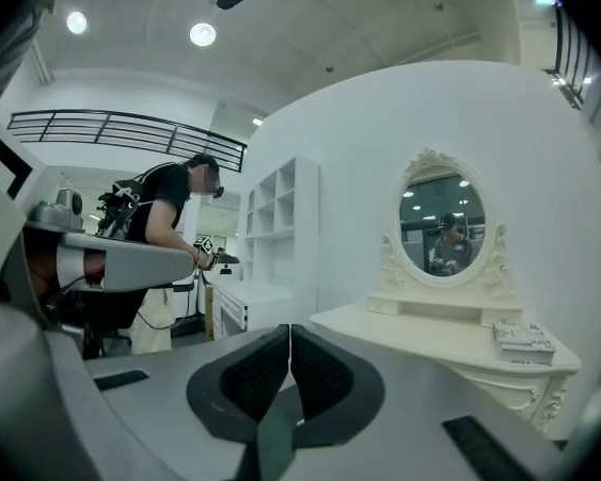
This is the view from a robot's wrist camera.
800 cm — is point column 214, row 219 closer than that to the camera? True or false?

True

Which one is less deep in the scene, point column 350, row 365 or point column 344, row 298?

Point column 350, row 365 is in front.

which of point column 193, row 116 and point column 273, row 339 does the camera see from farther away

Farther: point column 193, row 116

Checking: how far is point column 350, row 365 from point column 214, row 219? Use cm.

About 473.5 cm apart.

point column 207, row 128 vs point column 357, row 243, which is further away

Point column 207, row 128, by depth.

From point column 273, row 339, how far is point column 344, row 298? Use cm.

Around 107.3 cm.

